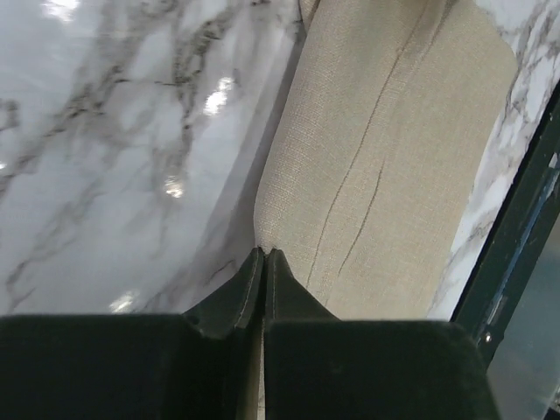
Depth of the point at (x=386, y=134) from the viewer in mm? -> ~200mm
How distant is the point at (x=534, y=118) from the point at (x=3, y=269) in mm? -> ~401mm
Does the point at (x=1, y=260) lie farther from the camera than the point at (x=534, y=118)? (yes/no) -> no
